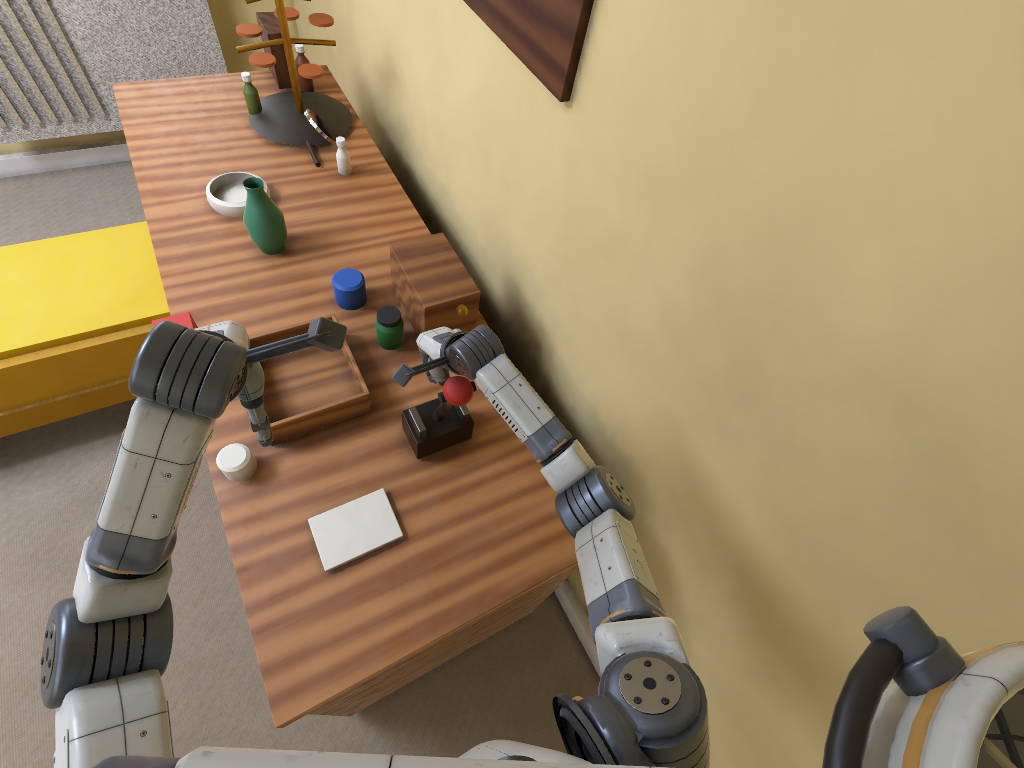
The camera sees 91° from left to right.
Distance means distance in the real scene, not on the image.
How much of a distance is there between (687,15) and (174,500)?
776 millimetres

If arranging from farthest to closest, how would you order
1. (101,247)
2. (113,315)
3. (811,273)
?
(101,247) > (113,315) > (811,273)

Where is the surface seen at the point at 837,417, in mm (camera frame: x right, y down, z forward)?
(411, 42, 639)

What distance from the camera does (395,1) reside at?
4.585ft

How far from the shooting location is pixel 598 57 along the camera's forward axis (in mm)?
798

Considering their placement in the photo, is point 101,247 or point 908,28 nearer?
point 908,28

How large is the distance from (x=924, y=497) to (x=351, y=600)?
2.695 ft

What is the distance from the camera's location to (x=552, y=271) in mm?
1131

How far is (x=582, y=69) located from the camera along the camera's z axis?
0.838m

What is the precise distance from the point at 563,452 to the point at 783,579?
462 mm

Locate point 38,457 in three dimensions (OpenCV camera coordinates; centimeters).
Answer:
(-162.0, 25.1, 173.1)

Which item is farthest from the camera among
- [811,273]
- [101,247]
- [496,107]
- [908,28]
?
[101,247]

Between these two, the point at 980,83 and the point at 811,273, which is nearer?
the point at 980,83

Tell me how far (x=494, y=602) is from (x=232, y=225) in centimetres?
110.3

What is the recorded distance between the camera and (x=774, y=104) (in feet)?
1.905

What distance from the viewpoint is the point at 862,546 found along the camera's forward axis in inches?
26.27

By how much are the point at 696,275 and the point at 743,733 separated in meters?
0.966

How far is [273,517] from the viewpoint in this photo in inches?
35.52

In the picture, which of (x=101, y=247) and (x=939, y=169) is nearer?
(x=939, y=169)

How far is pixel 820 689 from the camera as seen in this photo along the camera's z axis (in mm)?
821

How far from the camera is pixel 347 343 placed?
3.437 feet

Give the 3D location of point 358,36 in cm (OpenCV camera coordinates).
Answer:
(-53.4, -120.9, 176.0)

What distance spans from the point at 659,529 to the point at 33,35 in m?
2.924
